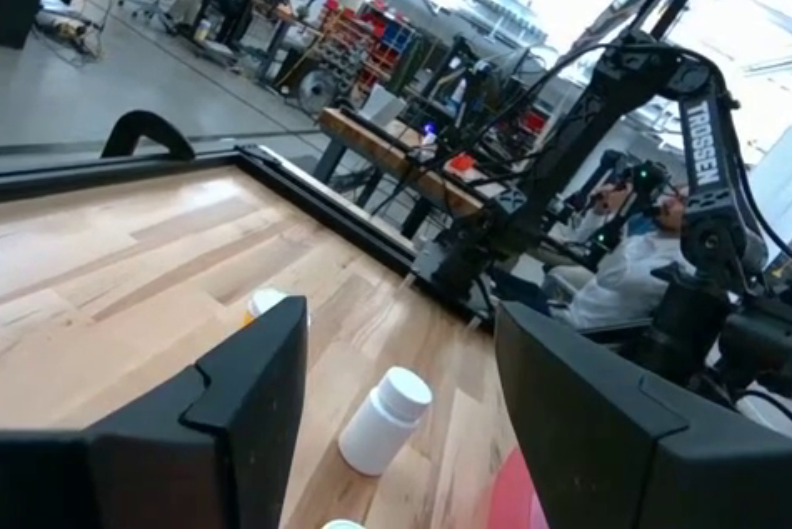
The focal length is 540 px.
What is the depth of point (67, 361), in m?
0.329
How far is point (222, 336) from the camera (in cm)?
43.4
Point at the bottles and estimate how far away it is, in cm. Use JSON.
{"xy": [385, 419], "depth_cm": 36.5}
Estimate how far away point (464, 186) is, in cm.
185.7
